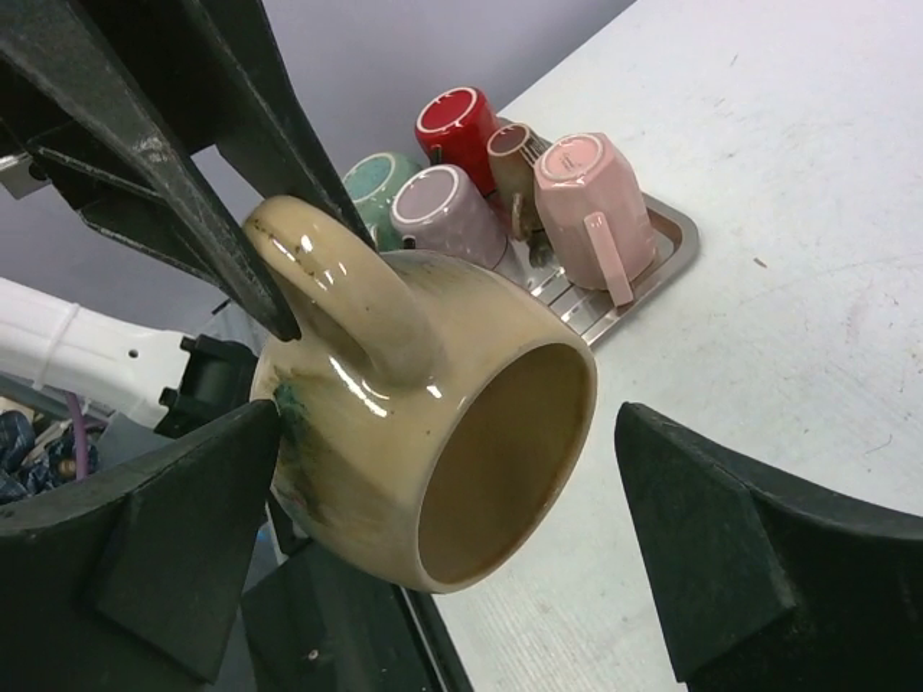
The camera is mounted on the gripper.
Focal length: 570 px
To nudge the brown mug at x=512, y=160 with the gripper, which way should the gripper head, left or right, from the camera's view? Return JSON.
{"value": "right"}

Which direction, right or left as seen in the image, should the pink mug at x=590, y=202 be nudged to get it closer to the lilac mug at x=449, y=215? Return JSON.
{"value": "left"}

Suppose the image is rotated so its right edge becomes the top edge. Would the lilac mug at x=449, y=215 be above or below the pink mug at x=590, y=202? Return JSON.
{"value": "below"}

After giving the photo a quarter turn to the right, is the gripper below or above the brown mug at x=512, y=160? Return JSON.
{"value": "above"}

